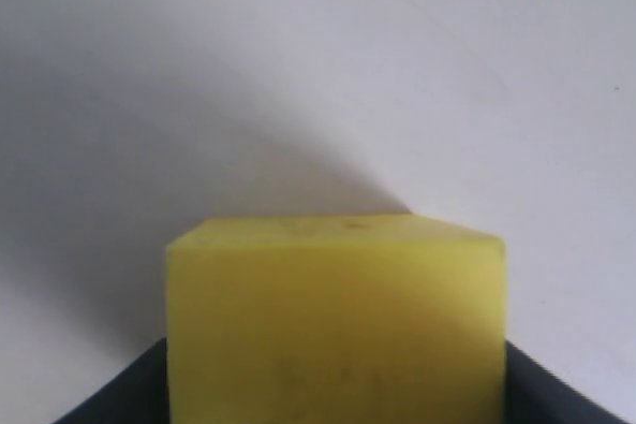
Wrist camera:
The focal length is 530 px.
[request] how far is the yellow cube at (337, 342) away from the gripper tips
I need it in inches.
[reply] Approx. 1.4 in
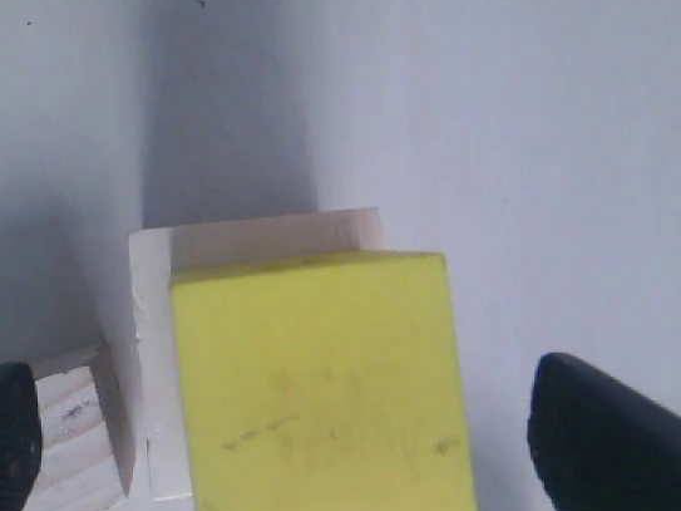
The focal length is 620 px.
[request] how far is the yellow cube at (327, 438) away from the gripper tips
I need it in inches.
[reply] Approx. 0.6 in
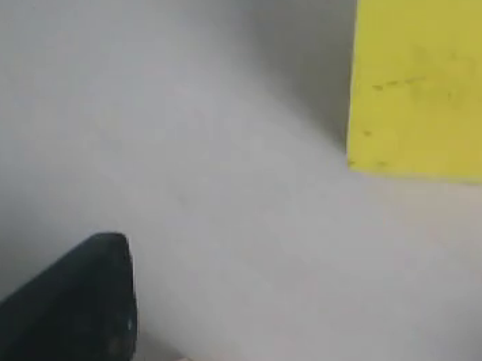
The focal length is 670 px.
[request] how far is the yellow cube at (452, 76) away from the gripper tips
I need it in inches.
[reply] Approx. 3.8 in
